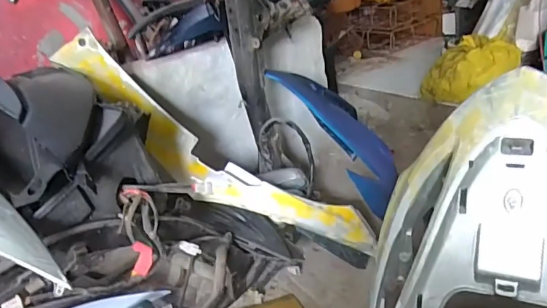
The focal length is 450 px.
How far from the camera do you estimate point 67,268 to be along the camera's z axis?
59.3 cm

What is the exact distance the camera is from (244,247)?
91.8 cm

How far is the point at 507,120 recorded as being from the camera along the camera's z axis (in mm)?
548

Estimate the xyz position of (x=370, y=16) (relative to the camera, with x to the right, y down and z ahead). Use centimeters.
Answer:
(48.4, -68.7, 224.6)

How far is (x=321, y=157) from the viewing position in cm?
139.0

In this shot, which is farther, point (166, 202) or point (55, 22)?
point (55, 22)

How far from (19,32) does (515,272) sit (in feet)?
5.213

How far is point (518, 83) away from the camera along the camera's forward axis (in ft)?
1.793

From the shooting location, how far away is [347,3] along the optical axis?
2.047 meters

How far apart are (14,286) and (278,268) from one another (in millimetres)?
593

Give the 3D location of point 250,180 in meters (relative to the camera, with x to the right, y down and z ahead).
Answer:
(-0.048, 0.056, 0.942)

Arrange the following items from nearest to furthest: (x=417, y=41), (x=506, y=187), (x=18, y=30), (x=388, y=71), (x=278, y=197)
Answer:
(x=506, y=187) → (x=278, y=197) → (x=18, y=30) → (x=388, y=71) → (x=417, y=41)

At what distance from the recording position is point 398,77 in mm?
1810

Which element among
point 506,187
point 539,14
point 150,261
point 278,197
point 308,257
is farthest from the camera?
point 539,14

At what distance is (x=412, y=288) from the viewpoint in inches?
24.26

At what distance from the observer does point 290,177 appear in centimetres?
101.2

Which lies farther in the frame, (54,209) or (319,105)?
(319,105)

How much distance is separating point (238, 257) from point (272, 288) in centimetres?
14.4

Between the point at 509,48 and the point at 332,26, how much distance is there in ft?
2.908

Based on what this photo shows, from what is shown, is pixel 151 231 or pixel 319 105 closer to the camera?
pixel 151 231

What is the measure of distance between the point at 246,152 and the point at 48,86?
0.641 meters

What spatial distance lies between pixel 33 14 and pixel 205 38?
2.530 ft

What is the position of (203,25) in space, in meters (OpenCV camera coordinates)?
(-0.164, -0.302, 1.053)
